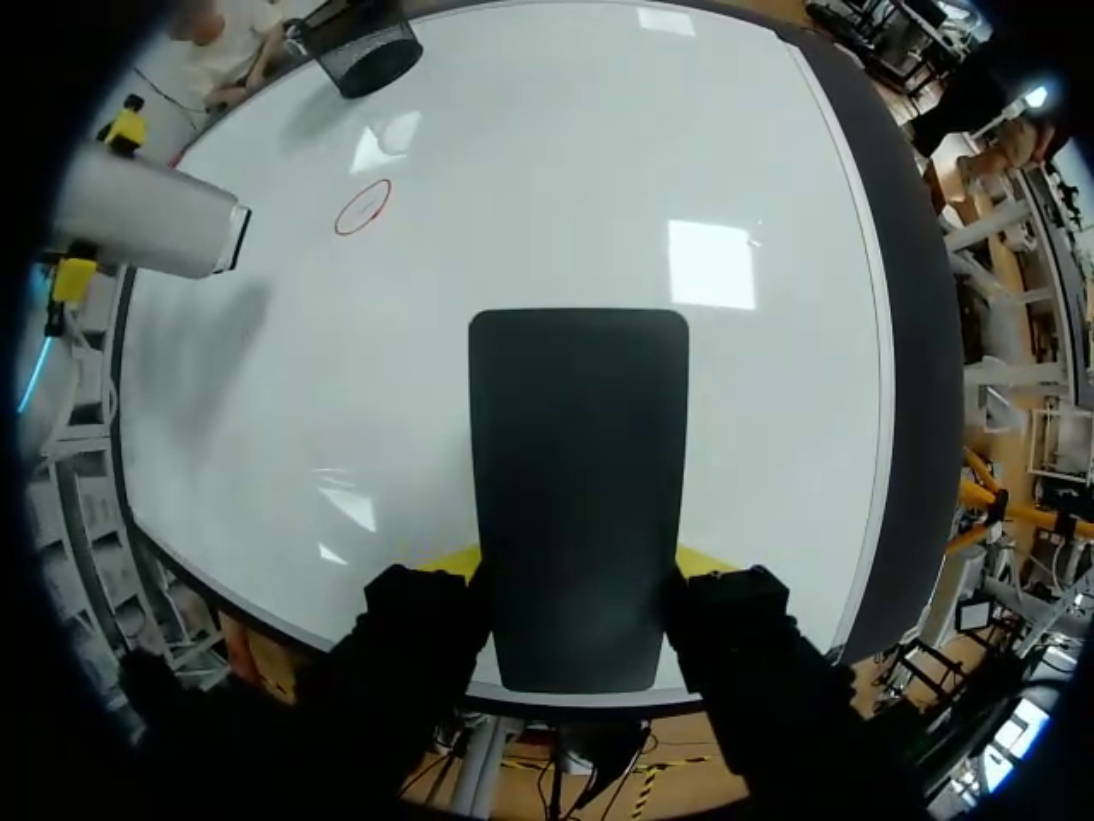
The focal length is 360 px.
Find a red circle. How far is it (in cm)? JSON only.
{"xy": [359, 209], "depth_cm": 17.5}
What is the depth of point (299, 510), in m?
0.182
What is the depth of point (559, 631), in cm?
8.9
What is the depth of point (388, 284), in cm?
17.6
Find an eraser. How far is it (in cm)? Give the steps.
Location: (578, 498)
Edge pixels: (476, 501), (681, 501)
Size in the image = 681 - 476 = 205 px
Real size ≈ 5.0 cm
Depth = focal length × real size / size in the image = 360 × 5.0 / 205 = 8.8 cm
